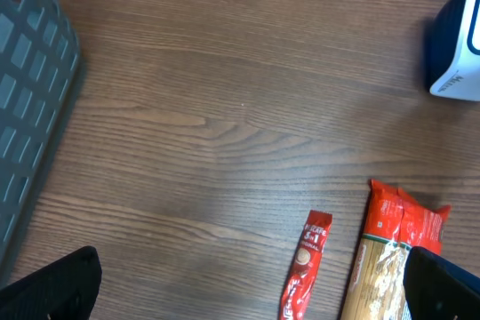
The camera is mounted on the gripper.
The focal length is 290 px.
From the hand's current position, the long orange package at (x=295, y=299) is to the right.
In the gripper's forward direction, the gap from the tips to the long orange package at (x=295, y=299) measures 14 centimeters.
